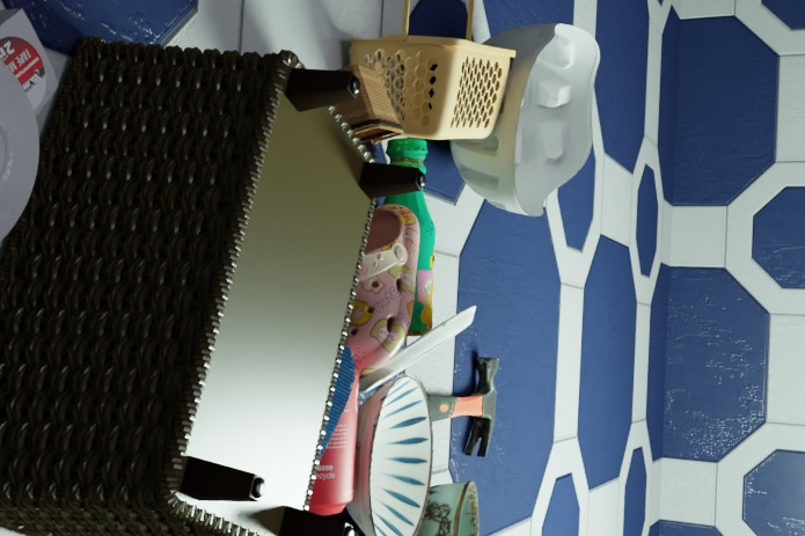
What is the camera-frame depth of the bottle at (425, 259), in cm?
113.7
